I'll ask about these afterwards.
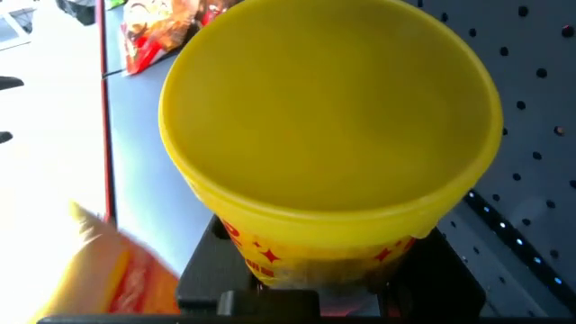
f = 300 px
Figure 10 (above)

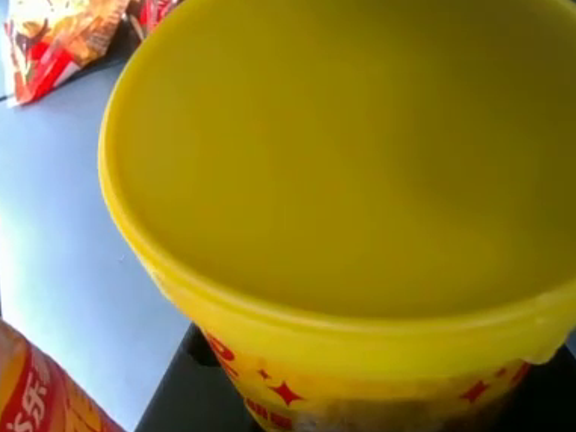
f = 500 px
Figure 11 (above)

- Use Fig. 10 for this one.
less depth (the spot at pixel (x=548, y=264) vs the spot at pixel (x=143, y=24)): the spot at pixel (x=548, y=264)
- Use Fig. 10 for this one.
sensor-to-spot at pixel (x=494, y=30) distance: 179mm
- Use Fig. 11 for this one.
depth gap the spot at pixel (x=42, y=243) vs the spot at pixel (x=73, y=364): 70mm
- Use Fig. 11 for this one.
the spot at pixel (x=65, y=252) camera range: 386mm
